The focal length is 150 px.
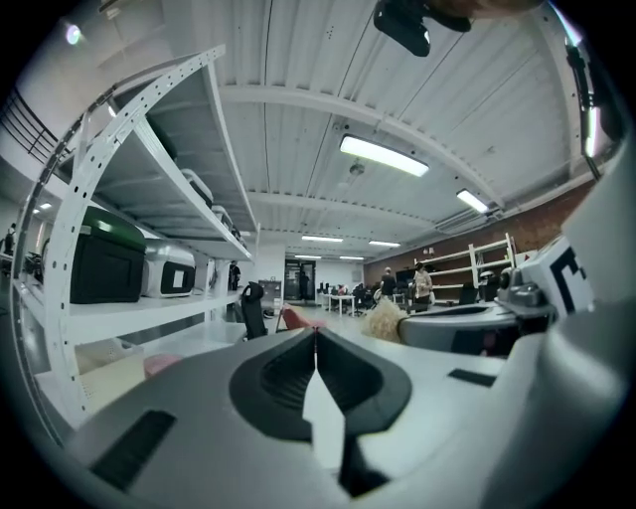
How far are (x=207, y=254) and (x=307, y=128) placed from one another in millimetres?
1946

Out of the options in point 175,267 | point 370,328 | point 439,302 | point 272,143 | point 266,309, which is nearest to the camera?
point 370,328

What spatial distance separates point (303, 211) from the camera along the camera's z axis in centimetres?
359.6

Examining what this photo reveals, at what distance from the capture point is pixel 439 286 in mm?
3821

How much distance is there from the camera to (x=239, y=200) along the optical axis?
1.238m

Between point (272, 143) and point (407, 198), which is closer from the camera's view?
point (272, 143)

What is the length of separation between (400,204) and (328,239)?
211.6 centimetres

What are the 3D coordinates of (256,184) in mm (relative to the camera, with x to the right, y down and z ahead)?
(-1101, -1316, 2557)

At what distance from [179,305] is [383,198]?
11.363ft

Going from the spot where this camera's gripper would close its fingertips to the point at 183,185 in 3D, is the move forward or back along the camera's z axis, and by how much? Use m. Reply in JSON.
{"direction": "forward", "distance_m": 0.264}

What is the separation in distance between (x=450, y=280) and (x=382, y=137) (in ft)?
14.486

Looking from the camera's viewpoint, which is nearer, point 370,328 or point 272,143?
point 370,328

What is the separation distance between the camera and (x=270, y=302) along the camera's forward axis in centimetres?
519.0

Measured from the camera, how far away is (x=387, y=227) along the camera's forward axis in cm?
434.2

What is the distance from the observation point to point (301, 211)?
3.596 meters

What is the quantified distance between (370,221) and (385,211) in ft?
2.038

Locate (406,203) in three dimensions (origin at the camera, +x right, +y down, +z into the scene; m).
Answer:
(2.073, -1.179, 3.039)

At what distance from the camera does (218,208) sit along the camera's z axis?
0.949 m

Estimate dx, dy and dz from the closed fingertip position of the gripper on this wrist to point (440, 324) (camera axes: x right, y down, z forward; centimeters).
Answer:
(8.8, 0.0, -2.0)

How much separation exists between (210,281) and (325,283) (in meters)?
4.345

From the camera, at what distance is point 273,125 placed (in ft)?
4.704

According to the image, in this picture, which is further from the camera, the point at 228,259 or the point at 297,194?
the point at 297,194

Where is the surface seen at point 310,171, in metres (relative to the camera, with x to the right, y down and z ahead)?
(-0.089, -1.362, 2.272)

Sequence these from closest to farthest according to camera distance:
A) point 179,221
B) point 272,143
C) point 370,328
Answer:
point 370,328, point 179,221, point 272,143

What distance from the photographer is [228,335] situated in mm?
1197

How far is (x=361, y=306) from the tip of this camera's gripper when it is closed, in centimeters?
572.0

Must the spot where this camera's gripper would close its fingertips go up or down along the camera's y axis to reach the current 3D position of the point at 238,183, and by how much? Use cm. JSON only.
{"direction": "up", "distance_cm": 58.0}
